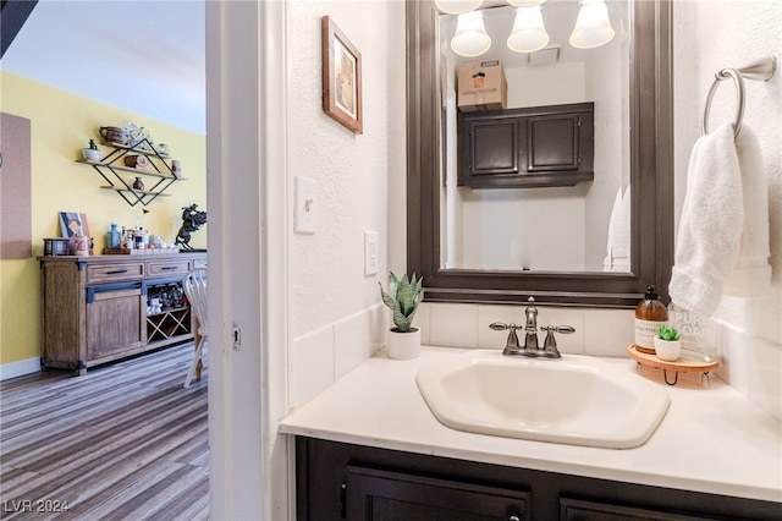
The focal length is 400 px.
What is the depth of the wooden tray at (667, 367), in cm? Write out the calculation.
Opposite edges: (627, 349), (718, 367)
Physical size ≈ 20.6 cm
Apparent size = sqrt((718 - 627)^2 + (367 - 349)^2) = 93 px
Distance = focal length * physical size / apparent size = 400 * 20.6 / 93 = 88.6 cm
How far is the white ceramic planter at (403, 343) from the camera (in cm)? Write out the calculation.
Opposite edges: (386, 343), (420, 343)
Physical size ≈ 9.1 cm
Apparent size = 420 - 386 = 34 px
Distance = focal length * physical size / apparent size = 400 * 9.1 / 34 = 107.1 cm
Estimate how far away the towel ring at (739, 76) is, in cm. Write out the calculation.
Opposite edges: (774, 56), (702, 134)
Physical size ≈ 19.2 cm
Apparent size = sqrt((774 - 702)^2 + (134 - 56)^2) = 106 px
Distance = focal length * physical size / apparent size = 400 * 19.2 / 106 = 72.5 cm
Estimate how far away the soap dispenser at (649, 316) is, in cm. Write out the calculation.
Opposite edges: (658, 294), (636, 348)
Physical size ≈ 14.1 cm
Apparent size = sqrt((658 - 636)^2 + (348 - 294)^2) = 58 px
Distance = focal length * physical size / apparent size = 400 * 14.1 / 58 = 97.2 cm
